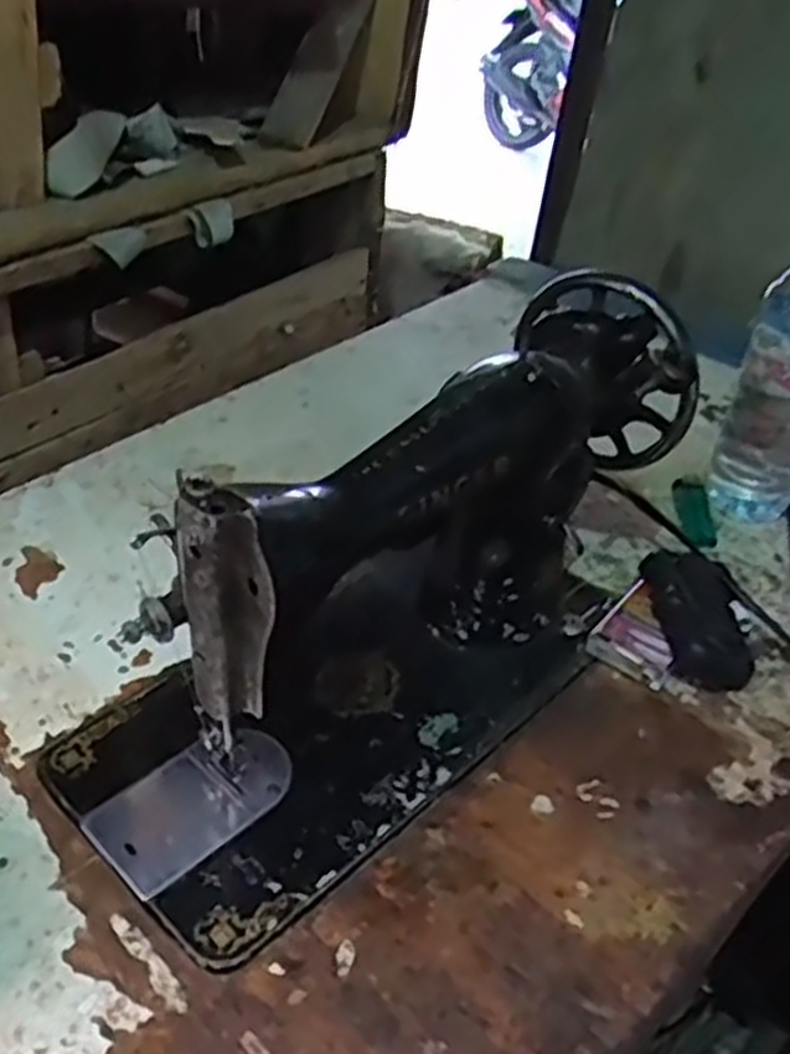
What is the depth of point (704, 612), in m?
0.601
